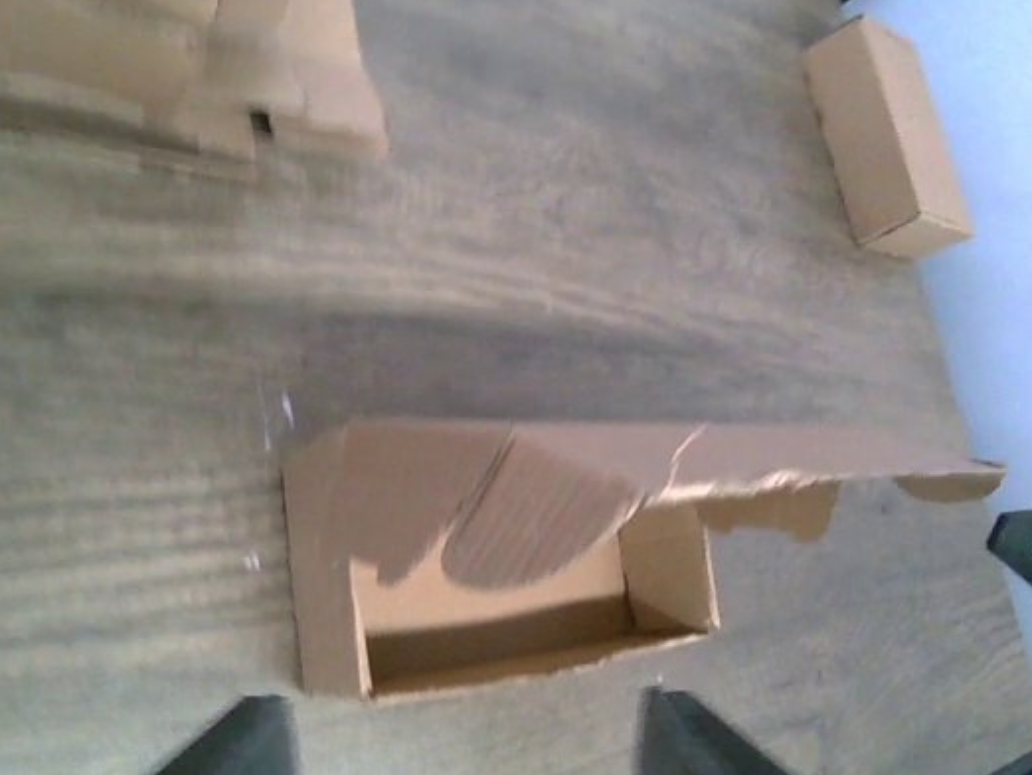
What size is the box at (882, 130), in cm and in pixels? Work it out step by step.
True size ≈ 19.9 cm
Endpoints: (850, 22), (920, 254)
Size in pixels = sqrt((920 - 850)^2 + (254 - 22)^2) = 242 px
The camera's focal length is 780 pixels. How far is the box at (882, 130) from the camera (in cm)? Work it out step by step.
Distance = focal length * true size / size in pixels = 780 * 19.9 / 242 = 64.1 cm
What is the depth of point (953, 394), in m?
0.667
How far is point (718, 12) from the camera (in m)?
0.602
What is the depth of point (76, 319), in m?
0.278
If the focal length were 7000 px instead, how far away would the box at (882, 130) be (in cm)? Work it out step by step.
Distance = focal length * true size / size in pixels = 7000 * 19.9 / 242 = 575.6 cm
